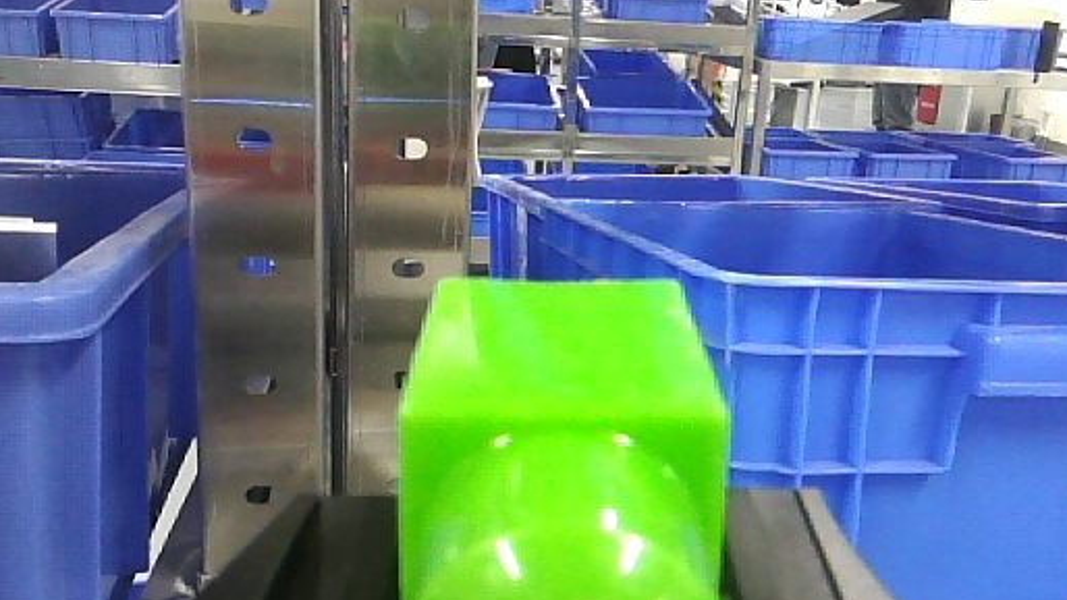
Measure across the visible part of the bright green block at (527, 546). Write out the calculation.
True size ≈ 2.8 cm
Opposite edges: (401, 546), (721, 546)
Size in pixels = 721 - 401 = 320 px
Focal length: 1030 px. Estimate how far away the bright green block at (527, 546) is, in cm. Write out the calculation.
Depth = focal length × true size / size in pixels = 1030 × 2.8 / 320 = 9.0 cm
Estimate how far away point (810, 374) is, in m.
0.41
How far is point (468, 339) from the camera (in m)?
0.10
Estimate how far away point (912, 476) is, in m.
0.43
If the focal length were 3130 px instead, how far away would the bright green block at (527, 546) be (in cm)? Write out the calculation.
Depth = focal length × true size / size in pixels = 3130 × 2.8 / 320 = 27.4 cm
